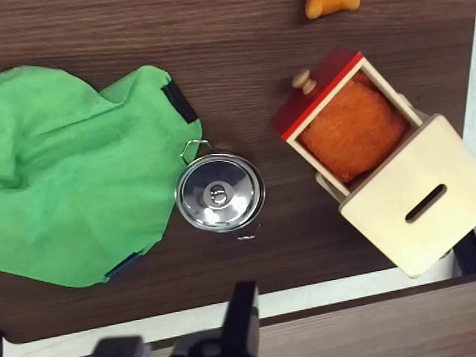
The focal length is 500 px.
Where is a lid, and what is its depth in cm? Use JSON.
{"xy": [219, 192], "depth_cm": 57.6}
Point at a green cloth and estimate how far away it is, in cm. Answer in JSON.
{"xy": [50, 163], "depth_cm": 52.8}
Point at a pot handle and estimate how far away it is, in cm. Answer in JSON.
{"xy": [194, 141], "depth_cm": 57.2}
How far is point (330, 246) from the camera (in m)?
0.689
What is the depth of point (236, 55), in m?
0.538
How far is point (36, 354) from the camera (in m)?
1.304
